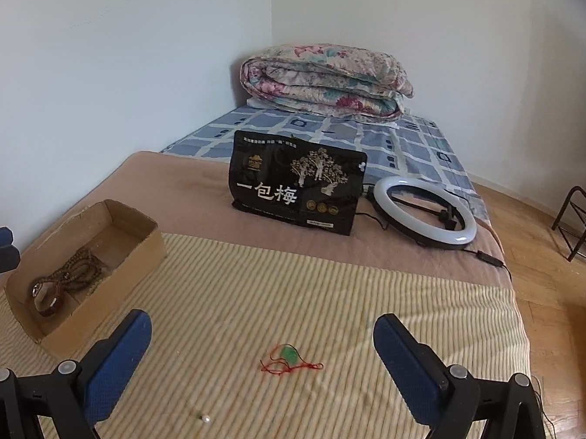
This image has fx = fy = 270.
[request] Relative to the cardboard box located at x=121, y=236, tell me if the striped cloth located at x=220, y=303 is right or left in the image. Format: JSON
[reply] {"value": "right"}
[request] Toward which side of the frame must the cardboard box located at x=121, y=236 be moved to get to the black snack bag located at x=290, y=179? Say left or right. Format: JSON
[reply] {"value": "right"}
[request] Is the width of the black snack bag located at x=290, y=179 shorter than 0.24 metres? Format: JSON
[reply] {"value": true}
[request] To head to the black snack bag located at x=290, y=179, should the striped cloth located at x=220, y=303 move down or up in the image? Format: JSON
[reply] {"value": "up"}
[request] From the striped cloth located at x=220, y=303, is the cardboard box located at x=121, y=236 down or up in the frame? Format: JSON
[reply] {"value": "up"}
